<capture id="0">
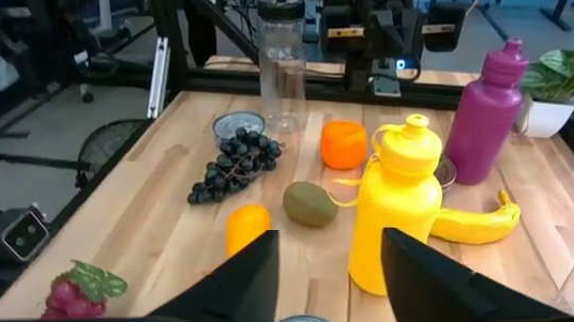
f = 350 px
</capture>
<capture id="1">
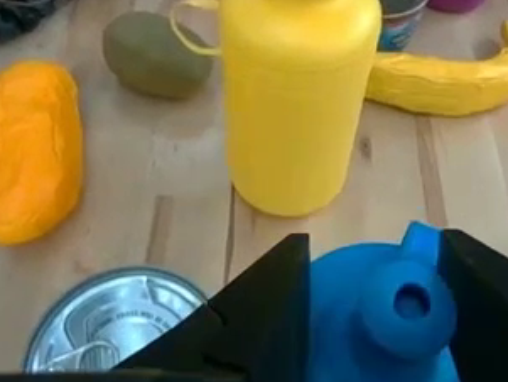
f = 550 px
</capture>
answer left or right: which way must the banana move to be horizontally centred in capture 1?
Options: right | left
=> left
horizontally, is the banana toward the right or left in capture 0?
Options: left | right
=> right
